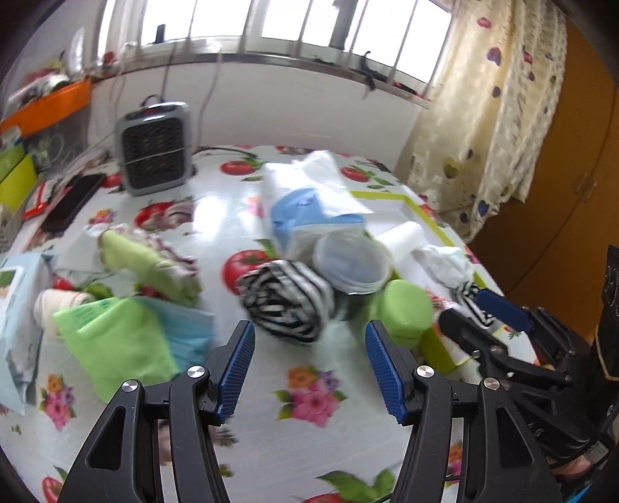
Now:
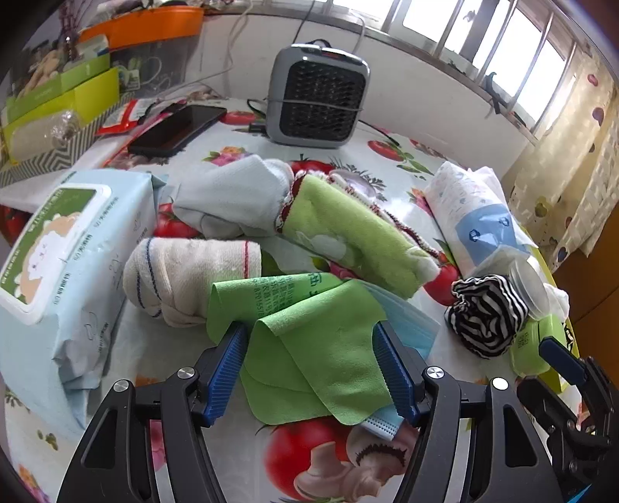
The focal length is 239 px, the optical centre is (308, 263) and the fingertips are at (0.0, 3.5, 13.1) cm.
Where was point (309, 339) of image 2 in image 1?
[106, 342]
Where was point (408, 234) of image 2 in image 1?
[167, 251]
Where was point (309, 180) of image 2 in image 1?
[106, 234]
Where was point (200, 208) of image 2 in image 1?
[66, 267]
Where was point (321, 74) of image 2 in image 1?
[145, 132]
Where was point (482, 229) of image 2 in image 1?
[283, 217]
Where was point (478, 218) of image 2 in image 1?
[281, 207]
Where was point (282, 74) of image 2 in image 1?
[119, 143]
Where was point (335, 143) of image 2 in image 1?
[177, 181]
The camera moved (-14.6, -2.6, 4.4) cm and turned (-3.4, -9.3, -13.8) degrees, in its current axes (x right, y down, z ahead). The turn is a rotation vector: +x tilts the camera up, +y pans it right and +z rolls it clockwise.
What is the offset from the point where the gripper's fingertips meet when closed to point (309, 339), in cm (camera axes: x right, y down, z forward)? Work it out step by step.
In image 1: (106, 342)
Lens distortion: too large to triangulate
Estimated depth ~ 11.9 cm
Right of the camera = (x - centre x) * depth / focal length = (309 - 308) * 11.9 / 239 = 0.0 cm
Down from the camera = (y - centre y) * depth / focal length = (339 - 263) * 11.9 / 239 = 3.8 cm
Offset = (right, down, depth) - fingertips = (0.0, 3.8, 11.9) - (0.0, 3.5, 13.1) = (0.0, 0.3, -1.2) cm
Would closing now pinch that exact spot? yes
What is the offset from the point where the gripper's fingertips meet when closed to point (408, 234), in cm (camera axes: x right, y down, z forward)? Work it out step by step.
In image 1: (167, 251)
Lens distortion: too large to triangulate
Estimated depth ~ 14.6 cm
Right of the camera ~ 6.6 cm
Down from the camera ~ -1.9 cm
Offset = (right, down, depth) - fingertips = (6.6, -1.9, 14.6) - (0.0, 3.5, 13.1) = (6.6, -5.4, 1.5) cm
Would closing now pinch that exact spot? no
